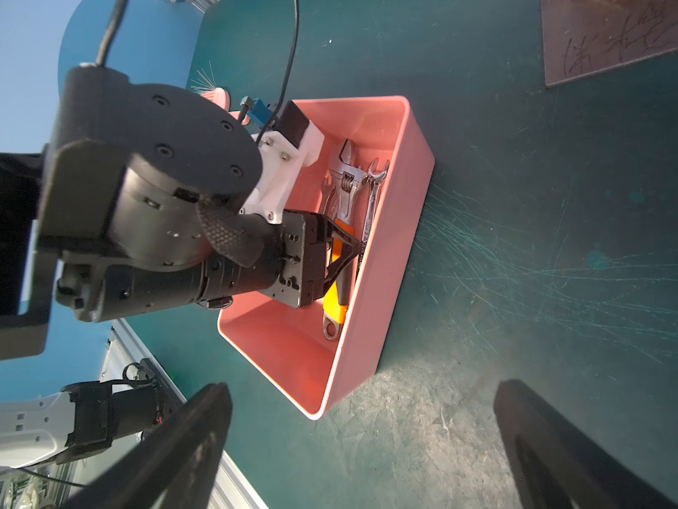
- Give me the direct distance from the spot at <313, 46> to the spot at <212, 433>.
a) 46 centimeters
b) 21 centimeters
- a) 46 centimeters
- Straight-line distance, the spot at <30, 43> to the spot at <137, 308>?
a) 155 centimeters
b) 334 centimeters
c) 720 centimeters
d) 72 centimeters
- d) 72 centimeters
- What's the camera's distance to the spot at <476, 303>?
a) 51 centimeters
b) 23 centimeters
- b) 23 centimeters
- Could you tell me how far apart the spot at <309, 487> and the spot at <36, 170> really are?
a) 33 centimeters
b) 16 centimeters
- a) 33 centimeters
- quick q: the spot at <212, 433> farther from cam than the spot at <137, 308>?
a) No
b) Yes
- a) No
